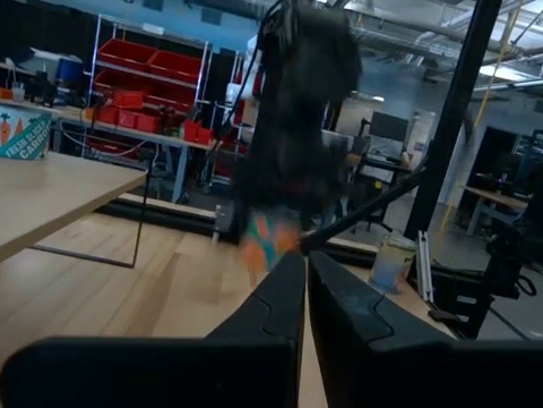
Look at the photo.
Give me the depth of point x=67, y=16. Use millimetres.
3707 mm or so.

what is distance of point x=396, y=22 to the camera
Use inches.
169.3 in or so.

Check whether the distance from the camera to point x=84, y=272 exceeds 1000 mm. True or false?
false

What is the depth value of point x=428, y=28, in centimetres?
It's 423.6 cm away.

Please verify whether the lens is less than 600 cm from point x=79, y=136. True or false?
true

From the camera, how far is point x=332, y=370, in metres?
That's 0.080 m.

